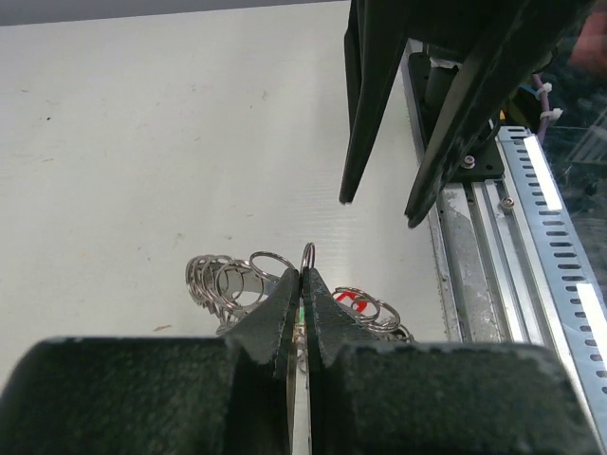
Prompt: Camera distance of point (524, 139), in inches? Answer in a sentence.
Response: The depth of point (524, 139) is 15.3 inches.

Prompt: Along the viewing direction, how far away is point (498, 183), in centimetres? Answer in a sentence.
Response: From the lens, point (498, 183) is about 36.2 centimetres away.

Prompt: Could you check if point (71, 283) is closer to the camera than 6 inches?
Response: no

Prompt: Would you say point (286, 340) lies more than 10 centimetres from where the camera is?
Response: no

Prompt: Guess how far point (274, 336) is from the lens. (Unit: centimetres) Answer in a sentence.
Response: The distance from the camera to point (274, 336) is 8.1 centimetres.

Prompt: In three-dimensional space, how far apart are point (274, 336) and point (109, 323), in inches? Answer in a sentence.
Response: The Euclidean distance from point (274, 336) to point (109, 323) measures 11.4 inches.

